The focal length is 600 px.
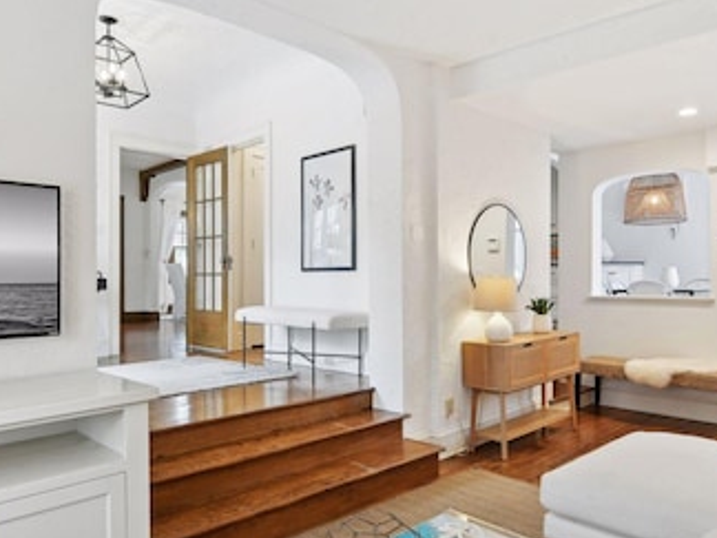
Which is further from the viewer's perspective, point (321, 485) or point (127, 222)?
point (127, 222)

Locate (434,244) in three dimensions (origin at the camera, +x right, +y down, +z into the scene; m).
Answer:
(0.52, -0.16, 4.07)

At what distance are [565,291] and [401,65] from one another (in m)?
3.10

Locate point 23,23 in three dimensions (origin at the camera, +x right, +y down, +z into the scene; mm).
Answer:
(-1314, -961, 2359)

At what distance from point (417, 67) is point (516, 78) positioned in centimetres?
67

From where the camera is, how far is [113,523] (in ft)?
6.66

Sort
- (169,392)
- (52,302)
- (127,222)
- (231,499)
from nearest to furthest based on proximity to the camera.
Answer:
(52,302) < (231,499) < (169,392) < (127,222)

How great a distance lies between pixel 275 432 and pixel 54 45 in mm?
2231

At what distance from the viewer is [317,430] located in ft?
11.7

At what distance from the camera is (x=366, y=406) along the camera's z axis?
400 centimetres

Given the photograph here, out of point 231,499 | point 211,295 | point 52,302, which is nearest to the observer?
point 52,302

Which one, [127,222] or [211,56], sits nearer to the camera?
[211,56]

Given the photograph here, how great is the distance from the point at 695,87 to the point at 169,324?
23.9 feet

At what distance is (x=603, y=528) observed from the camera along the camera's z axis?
2.21 m

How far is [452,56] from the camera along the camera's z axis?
13.0 feet

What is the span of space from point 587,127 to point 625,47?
169cm

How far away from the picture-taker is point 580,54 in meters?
3.50

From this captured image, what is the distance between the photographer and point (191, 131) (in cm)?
622

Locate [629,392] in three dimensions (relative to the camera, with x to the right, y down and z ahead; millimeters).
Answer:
(2509, 1150, 5522)

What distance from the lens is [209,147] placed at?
611 cm

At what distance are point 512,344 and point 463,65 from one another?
6.36ft

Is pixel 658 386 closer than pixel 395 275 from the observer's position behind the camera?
No

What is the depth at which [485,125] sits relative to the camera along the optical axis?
14.8 ft
